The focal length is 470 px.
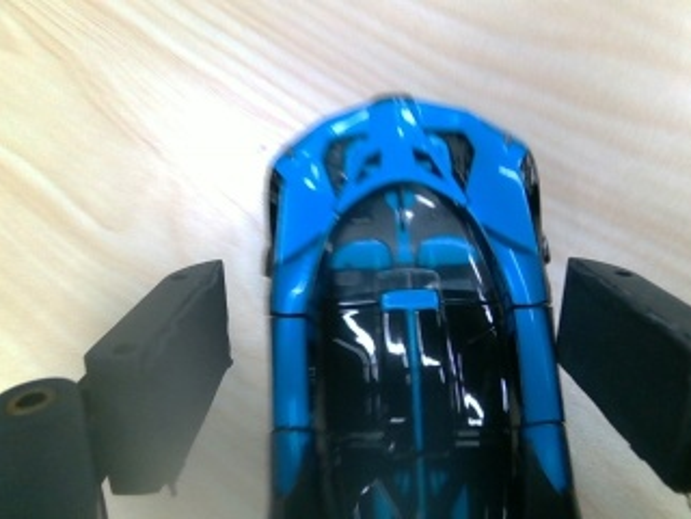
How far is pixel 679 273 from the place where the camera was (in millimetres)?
126

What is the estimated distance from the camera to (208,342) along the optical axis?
0.09 meters

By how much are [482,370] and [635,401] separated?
24 millimetres

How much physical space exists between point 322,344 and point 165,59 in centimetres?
13.7

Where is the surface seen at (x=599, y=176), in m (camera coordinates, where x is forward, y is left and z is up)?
(0.136, -0.074, 0.024)

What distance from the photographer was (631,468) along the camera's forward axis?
0.11 meters

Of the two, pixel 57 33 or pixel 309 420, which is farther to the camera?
pixel 57 33

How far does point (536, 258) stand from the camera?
7.3 cm

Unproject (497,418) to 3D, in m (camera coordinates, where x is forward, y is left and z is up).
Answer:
(0.069, -0.023, -0.024)

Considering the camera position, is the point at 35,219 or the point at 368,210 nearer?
the point at 368,210

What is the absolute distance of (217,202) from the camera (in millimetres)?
146

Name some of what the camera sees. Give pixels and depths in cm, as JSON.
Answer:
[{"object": "blue toy car", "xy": [413, 325], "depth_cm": 6.9}]

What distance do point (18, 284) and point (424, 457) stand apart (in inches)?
5.43

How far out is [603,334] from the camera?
7.6 centimetres

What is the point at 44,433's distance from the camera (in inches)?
2.22

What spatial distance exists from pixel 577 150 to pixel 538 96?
0.02 m

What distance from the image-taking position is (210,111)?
15.6 cm

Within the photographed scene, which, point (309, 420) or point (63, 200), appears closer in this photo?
point (309, 420)
